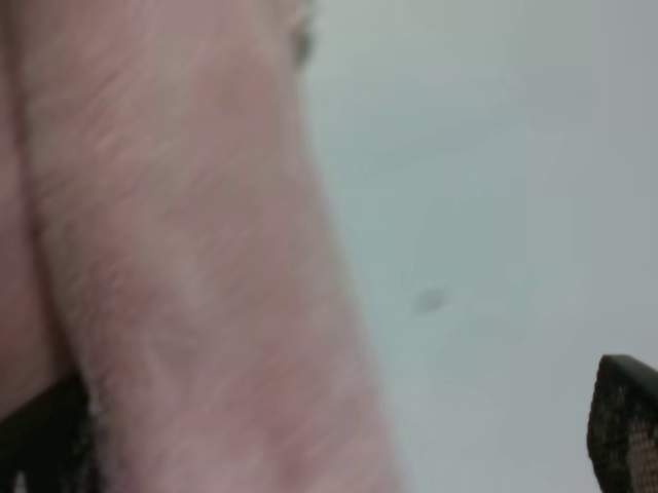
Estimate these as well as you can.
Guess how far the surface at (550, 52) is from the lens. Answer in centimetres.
about 22.6 centimetres
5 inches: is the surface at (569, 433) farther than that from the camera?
yep
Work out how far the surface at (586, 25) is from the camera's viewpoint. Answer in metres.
about 0.238 metres
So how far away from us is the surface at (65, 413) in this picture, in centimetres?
about 9.5 centimetres
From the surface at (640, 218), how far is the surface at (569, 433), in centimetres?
about 8.9 centimetres
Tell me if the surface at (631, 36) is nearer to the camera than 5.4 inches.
nope
